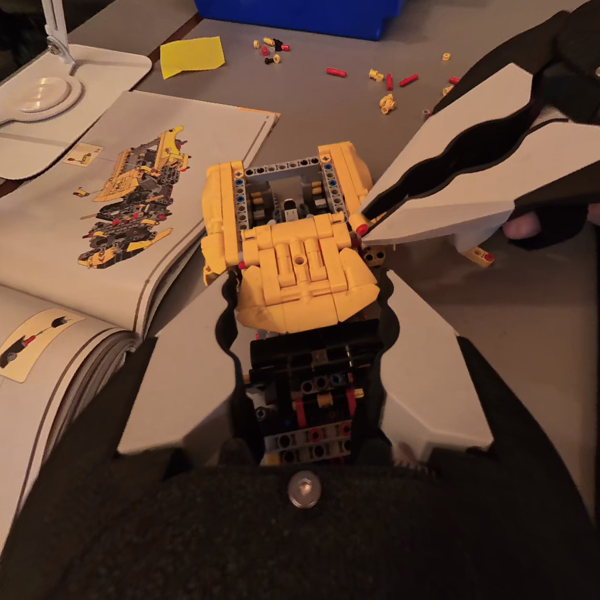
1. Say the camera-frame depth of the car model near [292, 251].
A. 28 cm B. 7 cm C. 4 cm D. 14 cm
D
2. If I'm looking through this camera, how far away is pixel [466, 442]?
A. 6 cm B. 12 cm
A
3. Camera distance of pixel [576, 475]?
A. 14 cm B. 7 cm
A
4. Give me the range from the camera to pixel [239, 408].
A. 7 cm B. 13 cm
A
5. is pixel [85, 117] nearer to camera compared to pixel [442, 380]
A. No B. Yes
A
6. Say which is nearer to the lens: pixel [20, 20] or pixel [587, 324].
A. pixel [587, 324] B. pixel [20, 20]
A
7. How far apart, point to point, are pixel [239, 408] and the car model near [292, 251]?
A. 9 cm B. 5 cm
A
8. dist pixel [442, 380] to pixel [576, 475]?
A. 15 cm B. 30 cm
A
